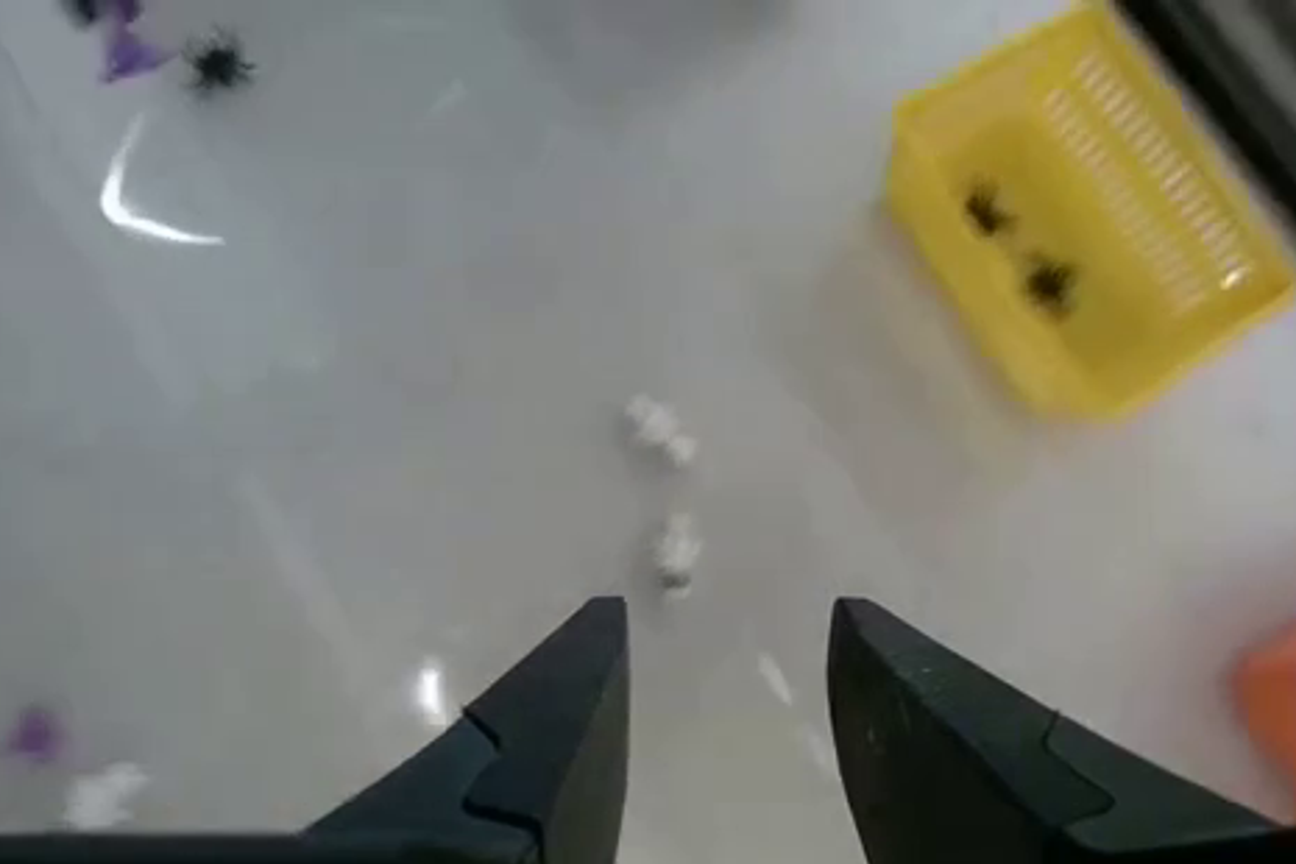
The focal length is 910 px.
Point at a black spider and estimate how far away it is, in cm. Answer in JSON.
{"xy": [213, 54], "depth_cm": 38.9}
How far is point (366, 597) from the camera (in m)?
0.36
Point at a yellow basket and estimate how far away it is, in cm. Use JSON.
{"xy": [1105, 255], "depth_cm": 41.2}
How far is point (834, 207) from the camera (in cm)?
40.9
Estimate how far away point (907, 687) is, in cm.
8.2
